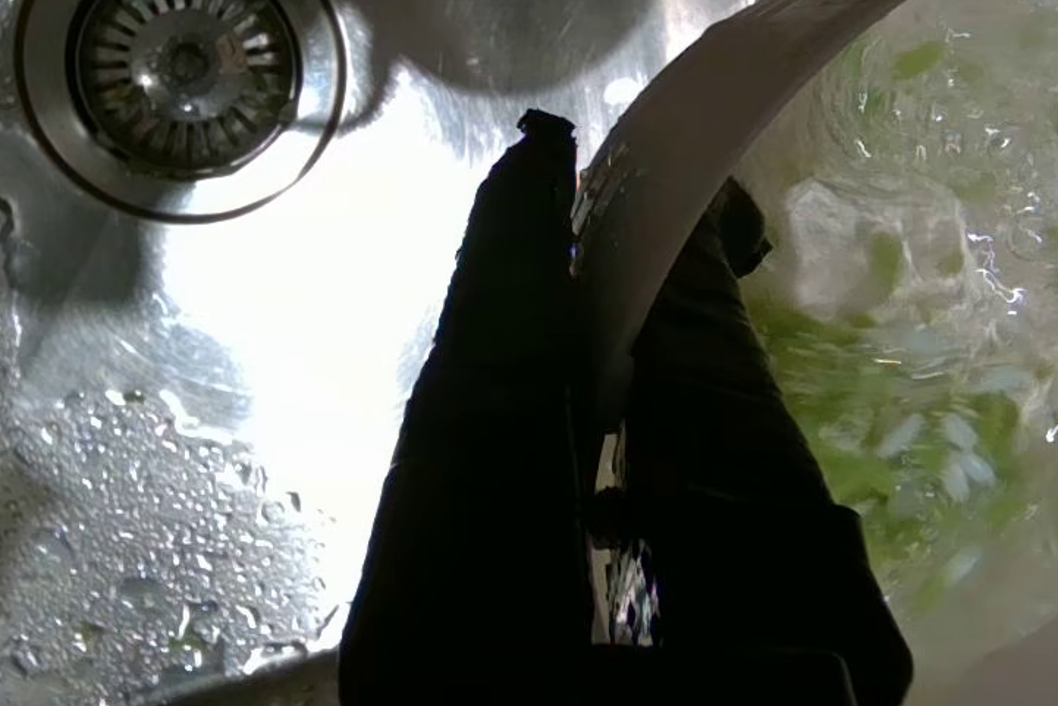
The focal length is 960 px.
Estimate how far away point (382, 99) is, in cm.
37.9
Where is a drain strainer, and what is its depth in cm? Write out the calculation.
Pixel: (179, 34)
Edge pixels: (19, 63), (342, 63)
Size in the image = 342 - 19 = 323 px
Actual size ≈ 11.5 cm
Distance = focal length · actual size / size in the image = 960 · 11.5 / 323 = 34.2 cm
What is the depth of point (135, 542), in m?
0.408
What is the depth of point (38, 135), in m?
0.349
